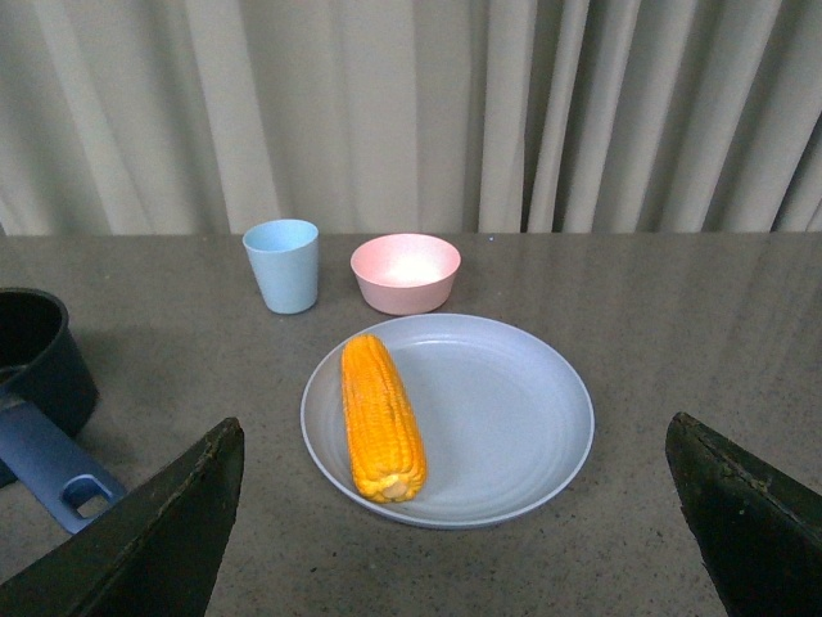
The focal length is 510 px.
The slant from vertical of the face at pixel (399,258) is 32 degrees.
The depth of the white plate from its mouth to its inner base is 2.3 cm.
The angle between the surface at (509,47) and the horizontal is 87 degrees.
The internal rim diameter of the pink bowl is 11.0 cm.
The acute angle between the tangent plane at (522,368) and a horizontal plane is 33 degrees.
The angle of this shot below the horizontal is 33 degrees.
